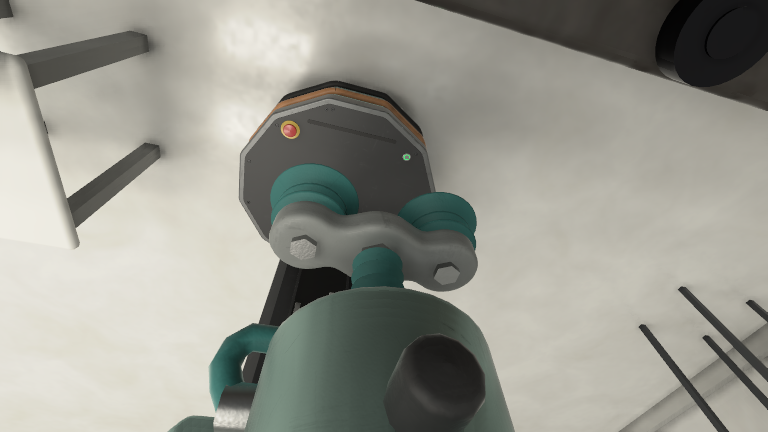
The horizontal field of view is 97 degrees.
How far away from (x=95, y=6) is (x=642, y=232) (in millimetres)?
2001

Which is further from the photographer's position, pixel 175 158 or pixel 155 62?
pixel 175 158

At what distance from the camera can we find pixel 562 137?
116.9 cm

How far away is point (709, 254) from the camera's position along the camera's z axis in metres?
1.491

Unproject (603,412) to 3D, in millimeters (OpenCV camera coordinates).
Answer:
(1449, 1297, 2273)

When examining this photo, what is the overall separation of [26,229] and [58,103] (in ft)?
1.705

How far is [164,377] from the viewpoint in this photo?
1.922 m

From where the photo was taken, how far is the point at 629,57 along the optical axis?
0.319m

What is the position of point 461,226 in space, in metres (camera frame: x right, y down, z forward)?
(0.027, 0.004, 0.120)

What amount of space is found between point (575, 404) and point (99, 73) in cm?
288.7

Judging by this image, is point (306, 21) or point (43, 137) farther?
point (306, 21)

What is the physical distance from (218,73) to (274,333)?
3.774 feet

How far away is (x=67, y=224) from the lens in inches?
30.54

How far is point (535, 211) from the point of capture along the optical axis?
1.340 meters

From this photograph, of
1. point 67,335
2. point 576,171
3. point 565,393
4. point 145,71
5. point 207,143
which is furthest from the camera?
point 565,393

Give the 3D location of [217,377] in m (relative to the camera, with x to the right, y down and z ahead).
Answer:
(-0.033, 0.032, 0.068)

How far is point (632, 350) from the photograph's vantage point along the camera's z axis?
188.2 cm

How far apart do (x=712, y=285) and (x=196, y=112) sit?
2.280m

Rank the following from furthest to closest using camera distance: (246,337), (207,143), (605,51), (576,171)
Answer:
(576,171)
(207,143)
(605,51)
(246,337)

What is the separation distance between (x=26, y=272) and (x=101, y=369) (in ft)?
2.361

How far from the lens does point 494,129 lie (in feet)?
3.762

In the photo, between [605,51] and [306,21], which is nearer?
[605,51]

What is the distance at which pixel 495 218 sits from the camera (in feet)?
4.444
